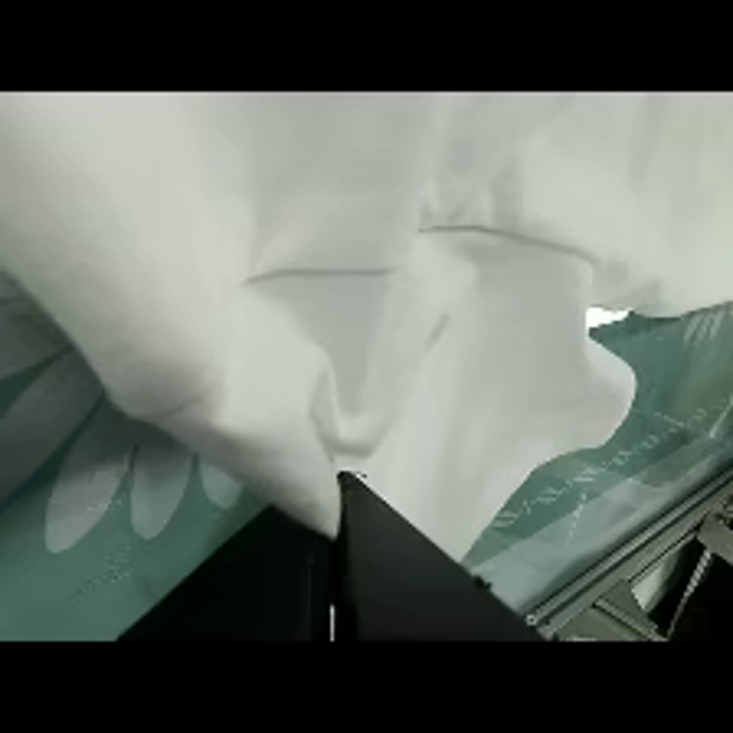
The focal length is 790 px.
depth to point column 629, row 580	0.467 m
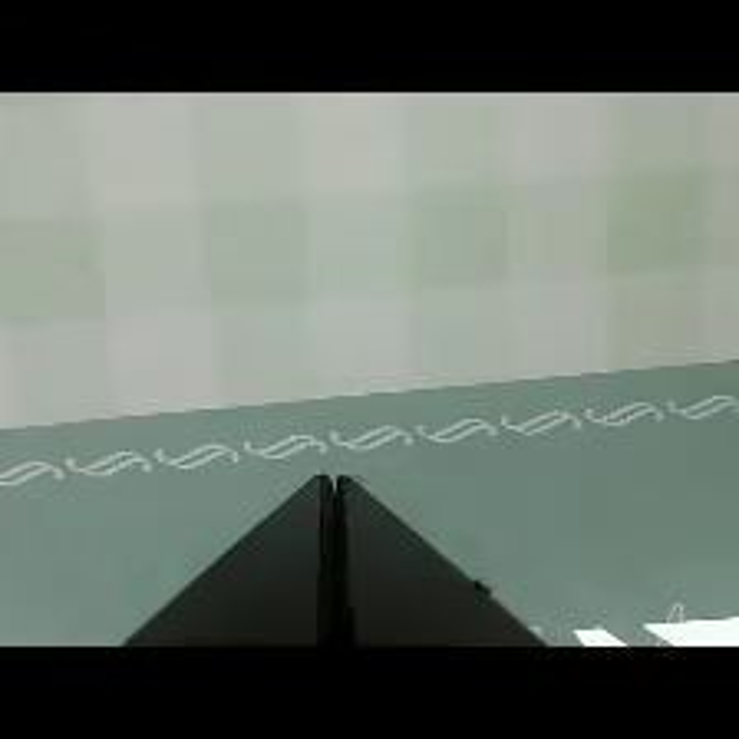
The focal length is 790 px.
depth to point column 618, row 390	0.326 m
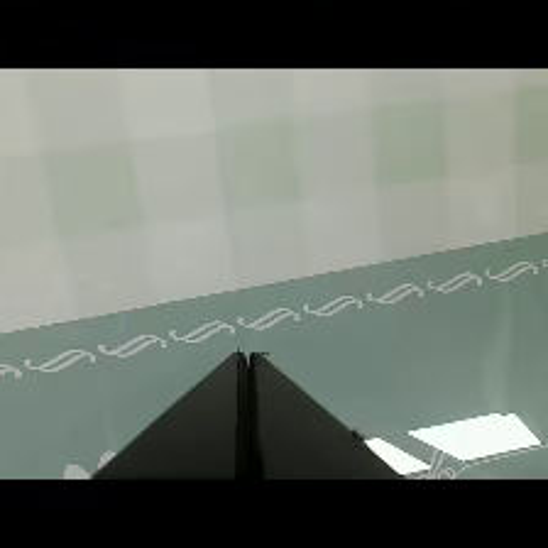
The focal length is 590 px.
depth to point column 150, row 245	0.282 m
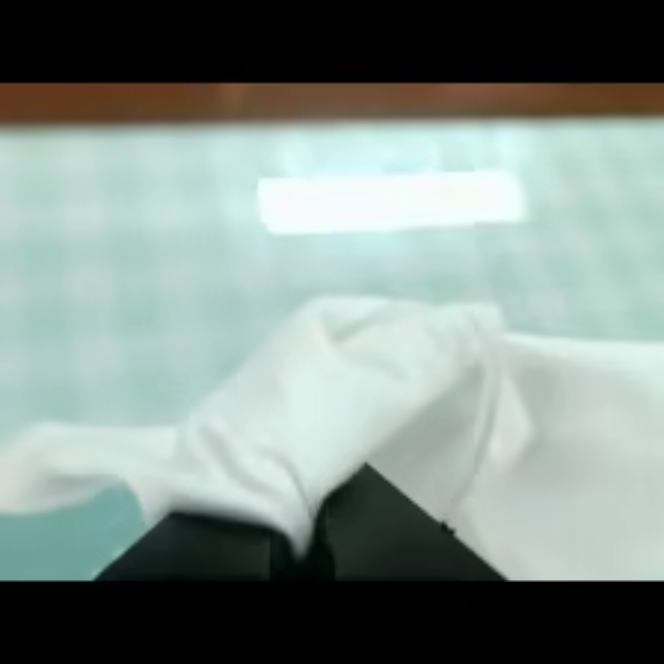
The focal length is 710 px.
depth to point column 612, row 324	0.776 m
